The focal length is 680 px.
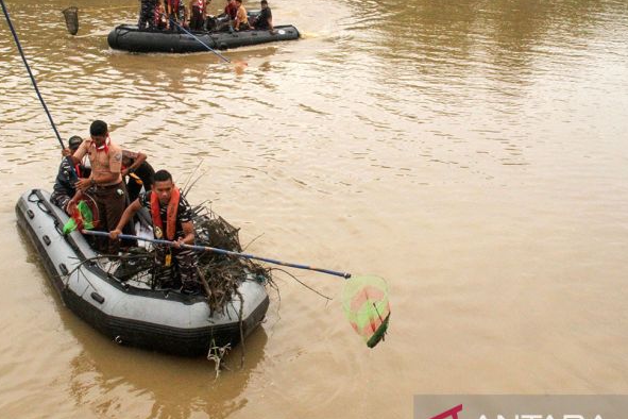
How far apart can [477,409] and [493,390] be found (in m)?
0.28

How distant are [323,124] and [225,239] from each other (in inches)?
224

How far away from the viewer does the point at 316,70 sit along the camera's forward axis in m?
15.1

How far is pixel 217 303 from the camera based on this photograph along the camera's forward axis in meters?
5.54

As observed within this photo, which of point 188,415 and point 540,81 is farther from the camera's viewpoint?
point 540,81

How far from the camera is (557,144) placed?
1127 cm

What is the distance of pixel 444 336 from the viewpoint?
643 centimetres

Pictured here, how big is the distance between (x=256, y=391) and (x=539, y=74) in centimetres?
1192

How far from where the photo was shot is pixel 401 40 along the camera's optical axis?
59.3ft

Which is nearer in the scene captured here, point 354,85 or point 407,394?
point 407,394

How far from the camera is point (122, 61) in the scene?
1486 centimetres

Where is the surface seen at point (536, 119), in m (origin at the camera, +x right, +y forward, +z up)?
(3.98, 12.34, 1.61)

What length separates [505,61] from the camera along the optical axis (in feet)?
53.5

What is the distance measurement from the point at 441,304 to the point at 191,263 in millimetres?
2618

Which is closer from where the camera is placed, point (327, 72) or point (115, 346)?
point (115, 346)

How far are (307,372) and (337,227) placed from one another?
2.70 metres

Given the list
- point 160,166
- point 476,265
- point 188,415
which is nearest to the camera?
point 188,415

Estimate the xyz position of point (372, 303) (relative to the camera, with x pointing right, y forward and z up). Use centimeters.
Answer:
(46, 545, -75)

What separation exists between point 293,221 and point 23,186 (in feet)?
11.9

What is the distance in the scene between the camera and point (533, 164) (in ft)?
34.1

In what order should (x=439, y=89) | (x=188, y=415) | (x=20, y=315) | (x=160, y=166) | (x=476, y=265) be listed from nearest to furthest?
(x=188, y=415) < (x=20, y=315) < (x=476, y=265) < (x=160, y=166) < (x=439, y=89)

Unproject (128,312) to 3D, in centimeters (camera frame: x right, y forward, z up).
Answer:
(-156, 567, -86)

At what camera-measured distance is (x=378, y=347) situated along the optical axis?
622 cm
